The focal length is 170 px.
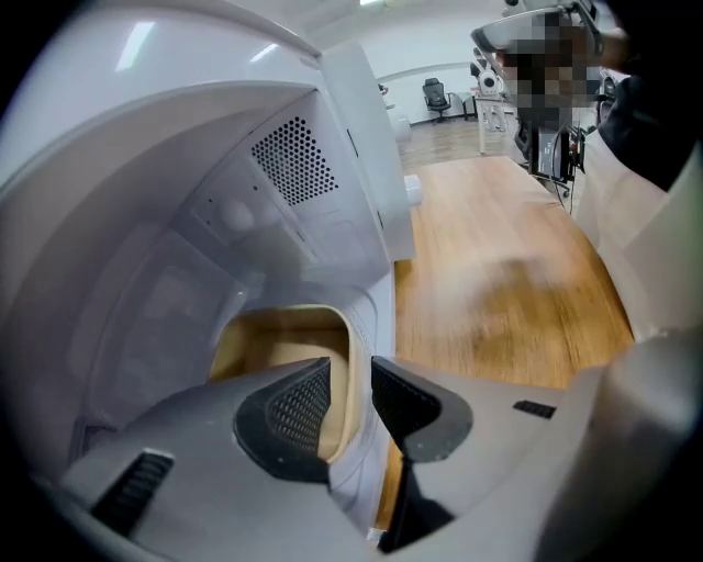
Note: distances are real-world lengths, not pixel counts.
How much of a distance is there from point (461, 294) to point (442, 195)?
23.2cm

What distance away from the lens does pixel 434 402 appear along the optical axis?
0.157ft

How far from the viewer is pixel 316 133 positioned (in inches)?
3.32

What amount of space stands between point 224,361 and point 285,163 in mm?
199

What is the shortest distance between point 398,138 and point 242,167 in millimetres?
140

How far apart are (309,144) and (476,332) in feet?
0.765

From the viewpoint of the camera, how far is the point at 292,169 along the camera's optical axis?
0.357 ft

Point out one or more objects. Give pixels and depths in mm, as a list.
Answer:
- food container (280, 340): 150 mm

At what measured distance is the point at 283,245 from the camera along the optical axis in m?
0.176

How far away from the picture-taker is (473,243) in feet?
0.700

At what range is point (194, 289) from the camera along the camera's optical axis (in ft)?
0.649

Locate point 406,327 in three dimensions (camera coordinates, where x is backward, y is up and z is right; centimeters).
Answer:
(-19.0, -5.9, 6.9)

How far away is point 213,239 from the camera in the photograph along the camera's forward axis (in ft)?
0.596

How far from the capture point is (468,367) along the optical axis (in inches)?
5.45

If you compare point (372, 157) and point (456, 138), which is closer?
point (372, 157)

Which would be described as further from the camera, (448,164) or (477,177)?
(448,164)

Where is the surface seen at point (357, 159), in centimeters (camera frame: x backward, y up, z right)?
(-11.6, 9.6, 0.6)

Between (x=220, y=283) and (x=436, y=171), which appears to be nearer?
(x=220, y=283)
